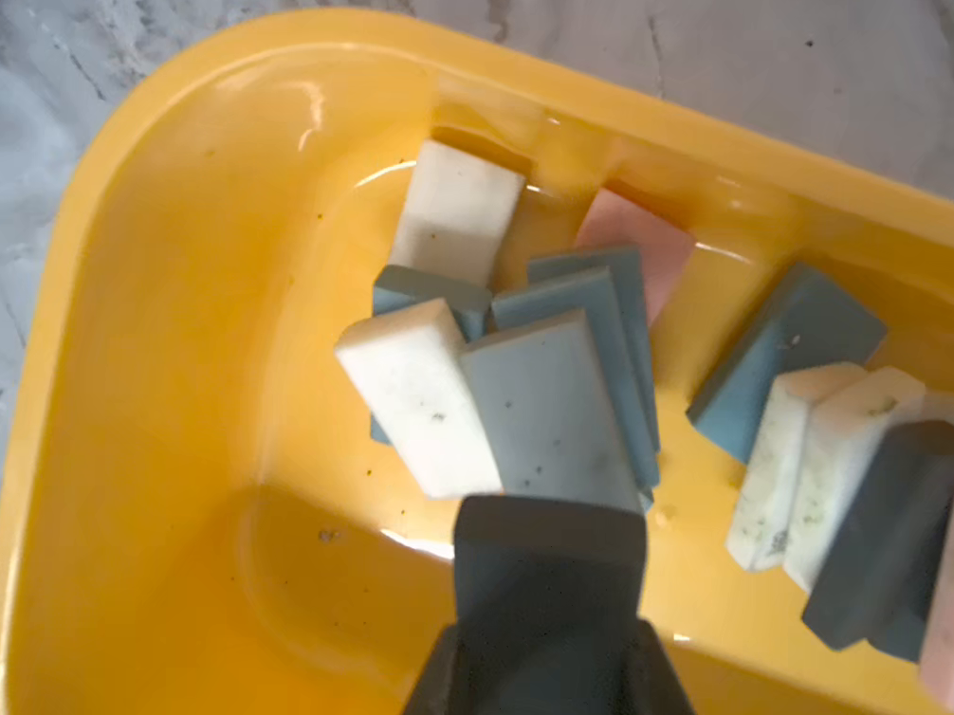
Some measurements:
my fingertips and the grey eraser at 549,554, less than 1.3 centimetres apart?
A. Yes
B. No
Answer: B
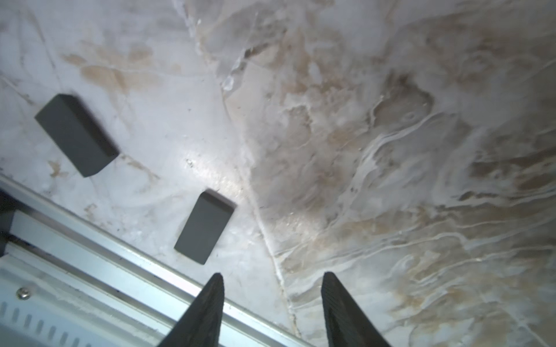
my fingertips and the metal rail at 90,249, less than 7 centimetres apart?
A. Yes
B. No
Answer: B
